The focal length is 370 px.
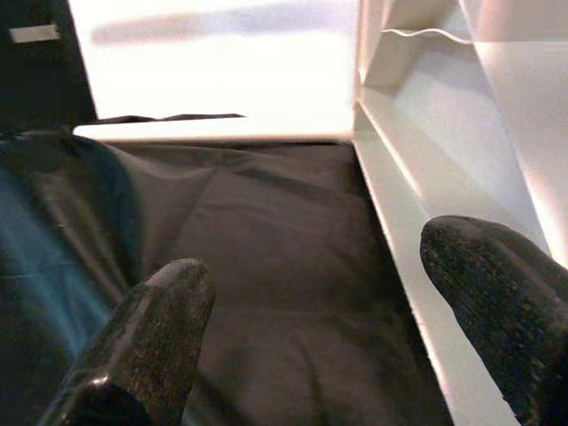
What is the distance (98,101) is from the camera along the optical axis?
0.60 metres

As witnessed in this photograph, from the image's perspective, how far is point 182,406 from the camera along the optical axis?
0.08 metres

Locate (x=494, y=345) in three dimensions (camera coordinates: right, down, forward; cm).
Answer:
(4.0, 2.5, 7.0)

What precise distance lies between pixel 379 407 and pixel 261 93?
492mm

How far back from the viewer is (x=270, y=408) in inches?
6.67

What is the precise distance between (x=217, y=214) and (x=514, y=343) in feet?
0.98

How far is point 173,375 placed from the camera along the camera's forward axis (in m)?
0.07

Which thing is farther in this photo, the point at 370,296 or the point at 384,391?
the point at 370,296

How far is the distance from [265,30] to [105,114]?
30.5 centimetres

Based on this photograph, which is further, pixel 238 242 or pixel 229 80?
pixel 229 80

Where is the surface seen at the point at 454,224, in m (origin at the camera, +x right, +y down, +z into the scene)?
(0.041, 0.003, 0.087)

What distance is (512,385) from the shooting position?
6.5 cm

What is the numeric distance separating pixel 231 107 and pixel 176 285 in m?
0.54

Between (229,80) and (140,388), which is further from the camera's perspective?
(229,80)

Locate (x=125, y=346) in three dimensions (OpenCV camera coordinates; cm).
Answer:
(-2.7, 2.3, 6.2)

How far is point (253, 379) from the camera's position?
0.18 m

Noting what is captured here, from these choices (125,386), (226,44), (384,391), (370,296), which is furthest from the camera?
(226,44)

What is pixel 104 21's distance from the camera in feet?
1.80

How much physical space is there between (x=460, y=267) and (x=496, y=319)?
1.4cm

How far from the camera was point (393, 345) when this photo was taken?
0.21m

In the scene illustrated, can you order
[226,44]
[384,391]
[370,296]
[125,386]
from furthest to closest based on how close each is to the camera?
[226,44]
[370,296]
[384,391]
[125,386]

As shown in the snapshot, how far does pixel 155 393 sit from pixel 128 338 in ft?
0.04

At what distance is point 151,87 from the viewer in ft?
1.91
